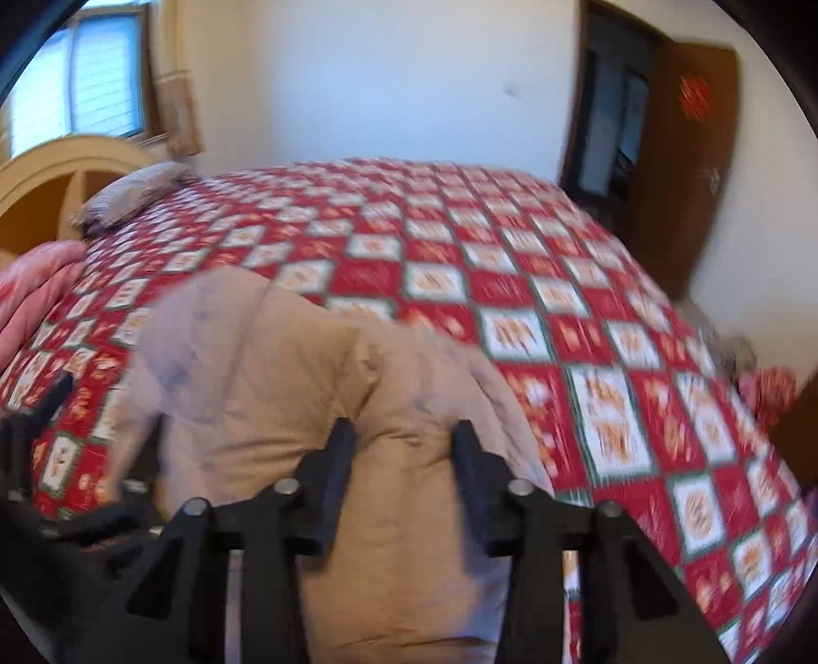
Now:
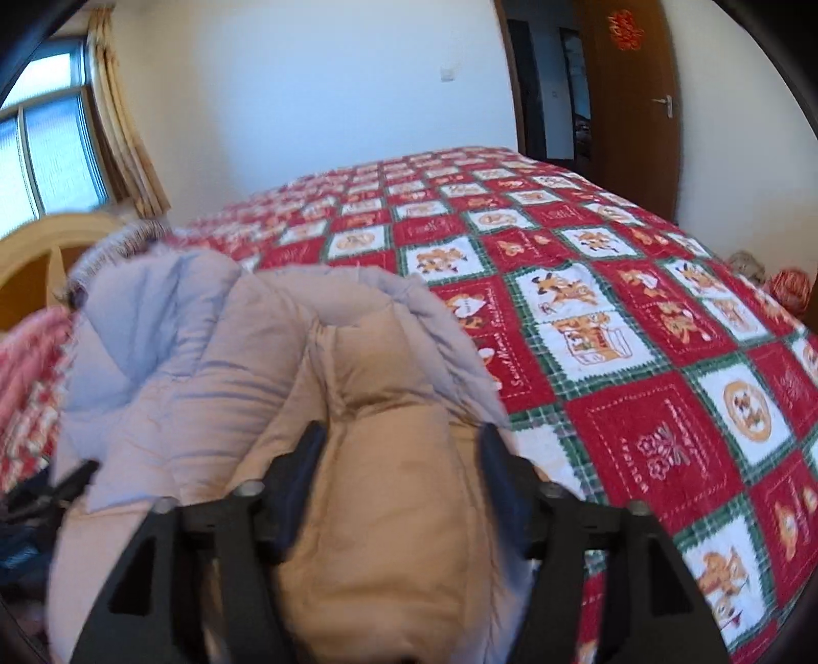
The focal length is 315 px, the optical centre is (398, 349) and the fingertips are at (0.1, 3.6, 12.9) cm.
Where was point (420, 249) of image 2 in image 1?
[496, 314]
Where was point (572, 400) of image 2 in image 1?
[596, 489]
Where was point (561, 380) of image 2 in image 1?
[592, 472]
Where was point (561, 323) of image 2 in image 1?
[599, 424]
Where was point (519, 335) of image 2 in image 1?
[571, 429]
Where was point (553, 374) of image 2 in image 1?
[589, 467]
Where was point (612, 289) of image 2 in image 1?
[636, 399]
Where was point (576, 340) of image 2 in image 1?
[606, 441]
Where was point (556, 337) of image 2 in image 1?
[594, 436]
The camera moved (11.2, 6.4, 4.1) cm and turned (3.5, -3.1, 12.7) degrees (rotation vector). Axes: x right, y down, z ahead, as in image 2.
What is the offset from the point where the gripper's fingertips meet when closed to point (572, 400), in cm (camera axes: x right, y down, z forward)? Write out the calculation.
Match in image 1: (596, 489)
Lens distortion: too large to triangulate
Depth ≈ 16.1 cm
Right of the camera ≈ 10.1 cm
Down from the camera ≈ 3.0 cm
Offset = (right, down, depth) − fingertips = (10.1, 3.0, 16.1) − (0.1, 3.6, 12.9) = (10.0, -0.6, 3.2) cm
If I closed now, would that point be between the fingertips? no
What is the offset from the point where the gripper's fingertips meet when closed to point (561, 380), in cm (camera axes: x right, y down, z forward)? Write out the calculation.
Match in image 1: (592, 472)
Lens distortion: too large to triangulate
Depth ≈ 17.3 cm
Right of the camera ≈ 10.0 cm
Down from the camera ≈ 1.9 cm
Offset = (right, down, depth) − fingertips = (10.0, 1.9, 17.3) − (0.1, 3.6, 12.9) = (9.9, -1.7, 4.4) cm
If I closed now, would that point be between the fingertips? no
